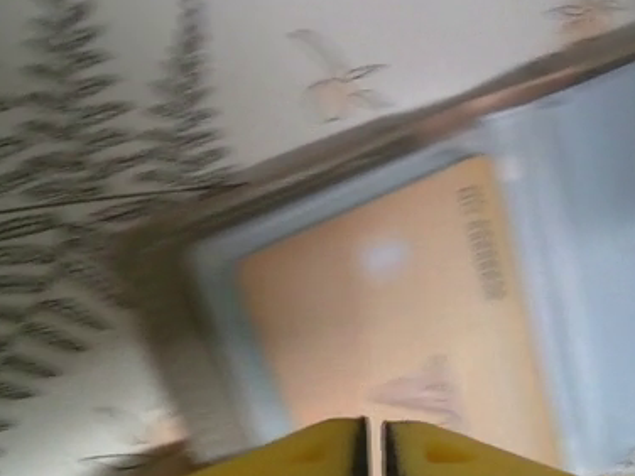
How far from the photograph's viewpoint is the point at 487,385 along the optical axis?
0.139 m

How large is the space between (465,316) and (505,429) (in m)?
0.029

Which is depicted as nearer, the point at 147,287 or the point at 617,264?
the point at 147,287

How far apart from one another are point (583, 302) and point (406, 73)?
0.222 feet

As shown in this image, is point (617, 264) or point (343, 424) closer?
point (343, 424)

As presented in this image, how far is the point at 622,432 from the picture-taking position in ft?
0.536

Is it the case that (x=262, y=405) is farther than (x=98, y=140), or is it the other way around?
(x=262, y=405)

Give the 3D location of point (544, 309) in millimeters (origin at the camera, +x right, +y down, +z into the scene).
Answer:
(50, 16, 143)

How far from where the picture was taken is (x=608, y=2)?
142 millimetres

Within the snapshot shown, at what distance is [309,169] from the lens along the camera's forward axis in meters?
0.122

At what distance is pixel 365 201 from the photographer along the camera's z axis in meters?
0.121

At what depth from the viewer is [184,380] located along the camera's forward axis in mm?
121

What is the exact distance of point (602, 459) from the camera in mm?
162

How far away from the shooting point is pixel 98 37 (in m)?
0.103

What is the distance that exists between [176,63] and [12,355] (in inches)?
2.11

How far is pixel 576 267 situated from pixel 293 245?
68 millimetres

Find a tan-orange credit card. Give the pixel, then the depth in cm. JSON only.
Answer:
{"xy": [385, 302], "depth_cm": 12.7}

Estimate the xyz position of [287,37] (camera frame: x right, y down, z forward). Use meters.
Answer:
(-0.005, -0.035, 0.115)
